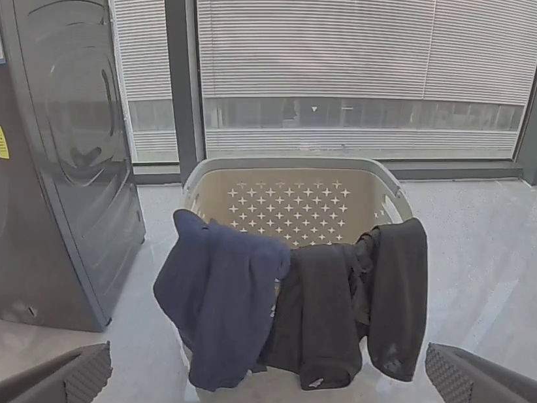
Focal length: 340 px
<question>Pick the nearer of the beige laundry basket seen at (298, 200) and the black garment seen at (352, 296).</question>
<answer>The black garment is in front.</answer>
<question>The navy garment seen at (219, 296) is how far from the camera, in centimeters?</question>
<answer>Around 47.3 cm.</answer>
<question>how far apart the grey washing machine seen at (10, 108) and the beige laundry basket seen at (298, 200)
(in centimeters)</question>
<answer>56.7 cm or so.</answer>
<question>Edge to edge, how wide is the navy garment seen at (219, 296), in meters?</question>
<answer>Approximately 0.189 m.</answer>
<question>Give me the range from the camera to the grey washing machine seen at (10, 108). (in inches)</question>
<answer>Around 16.9 in.</answer>
